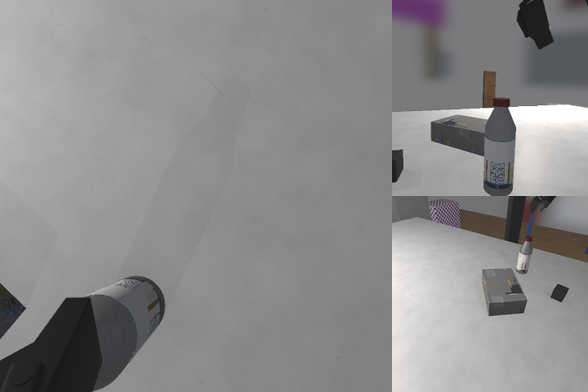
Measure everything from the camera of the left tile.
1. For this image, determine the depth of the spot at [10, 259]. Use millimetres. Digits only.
366
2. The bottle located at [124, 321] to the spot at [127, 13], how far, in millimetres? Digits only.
307
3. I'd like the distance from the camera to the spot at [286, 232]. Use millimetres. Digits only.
339
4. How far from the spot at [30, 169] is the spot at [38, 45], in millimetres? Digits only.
131
